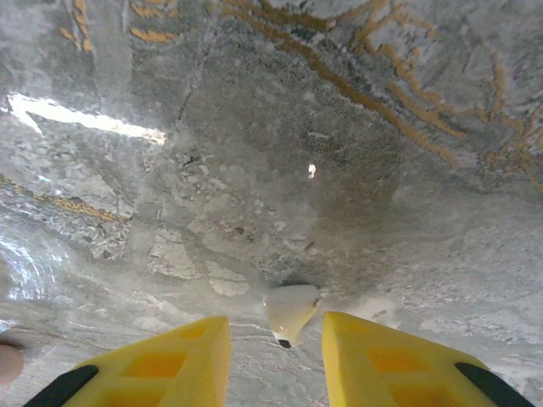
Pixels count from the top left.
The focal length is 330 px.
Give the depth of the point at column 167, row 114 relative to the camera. 6.3 cm
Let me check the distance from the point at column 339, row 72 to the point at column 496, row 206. 5.0 cm
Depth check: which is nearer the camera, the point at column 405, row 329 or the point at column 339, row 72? the point at column 339, row 72
